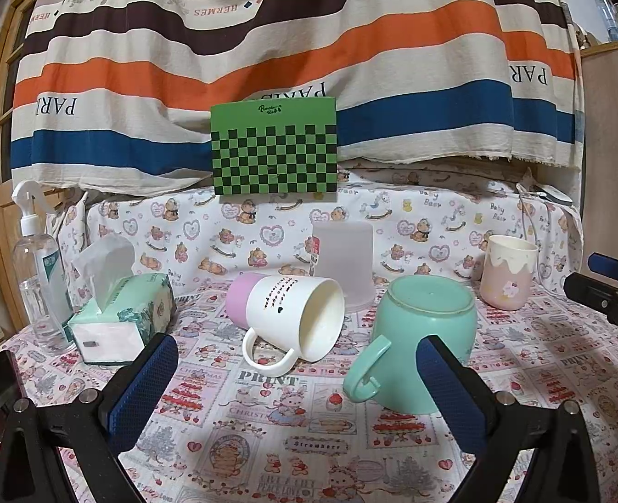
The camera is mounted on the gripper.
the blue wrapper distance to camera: not in frame
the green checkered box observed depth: 36.1 cm
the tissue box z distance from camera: 22.4 cm
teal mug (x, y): x=405, y=339
